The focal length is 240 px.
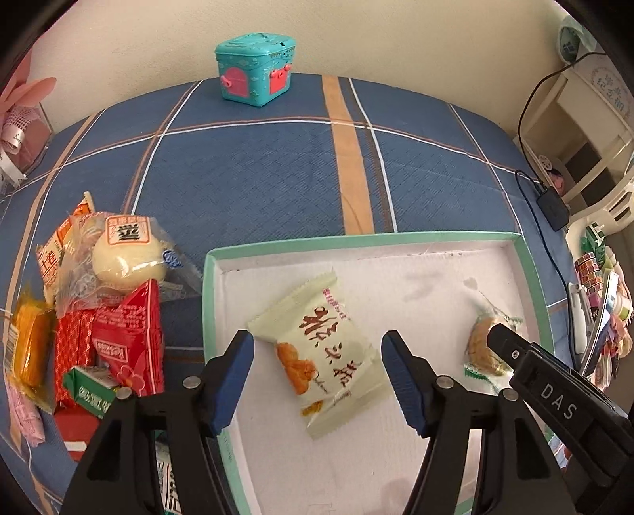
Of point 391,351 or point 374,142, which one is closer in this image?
point 391,351

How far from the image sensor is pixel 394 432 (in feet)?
0.45

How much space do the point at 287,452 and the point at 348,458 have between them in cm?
4.2

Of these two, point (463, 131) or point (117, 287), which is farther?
point (463, 131)

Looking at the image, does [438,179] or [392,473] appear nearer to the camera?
[392,473]

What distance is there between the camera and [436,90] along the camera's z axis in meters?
0.32

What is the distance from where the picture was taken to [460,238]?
6.96 inches

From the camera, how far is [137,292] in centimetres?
10.5

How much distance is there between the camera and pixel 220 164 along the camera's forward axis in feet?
0.64

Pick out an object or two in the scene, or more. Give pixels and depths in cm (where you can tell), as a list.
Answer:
- pale yellow packet (321, 357): 13.2 cm
- teal toy box (256, 71): 19.2 cm
- green-rimmed tray (533, 277)
- blue plaid desk (258, 178): 19.3 cm

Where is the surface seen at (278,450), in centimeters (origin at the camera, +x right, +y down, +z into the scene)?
(-2.4, 11.5, 12.5)

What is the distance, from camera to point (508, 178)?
268 mm

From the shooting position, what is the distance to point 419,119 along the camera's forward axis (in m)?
0.27

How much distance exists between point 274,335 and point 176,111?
0.981 feet

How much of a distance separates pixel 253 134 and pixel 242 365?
8.58 inches

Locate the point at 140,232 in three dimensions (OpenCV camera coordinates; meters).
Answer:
(-0.107, -0.024, 0.119)

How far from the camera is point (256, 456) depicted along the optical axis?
0.12 metres

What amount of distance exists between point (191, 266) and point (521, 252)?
0.31m
